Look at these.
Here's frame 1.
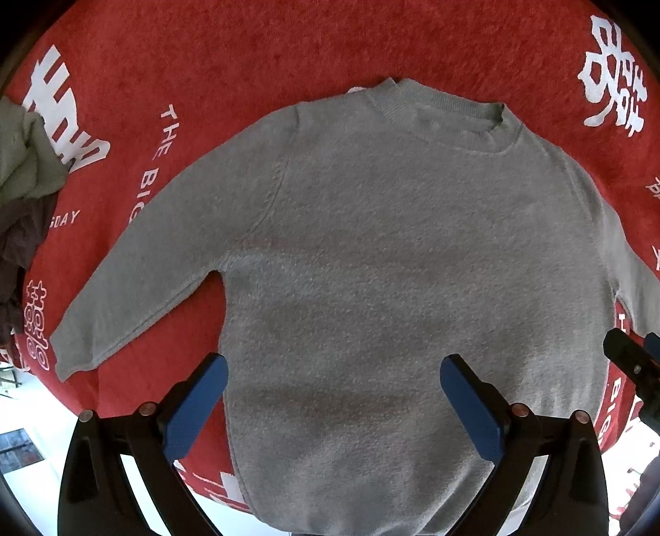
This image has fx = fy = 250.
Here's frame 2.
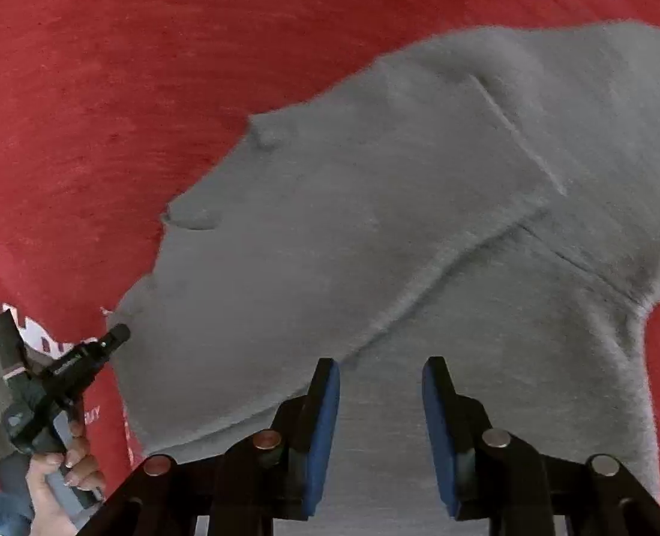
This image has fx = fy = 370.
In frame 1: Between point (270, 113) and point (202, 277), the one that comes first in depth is point (202, 277).
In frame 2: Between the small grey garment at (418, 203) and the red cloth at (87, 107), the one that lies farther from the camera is the red cloth.
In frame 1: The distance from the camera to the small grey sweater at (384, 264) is 177 millimetres.
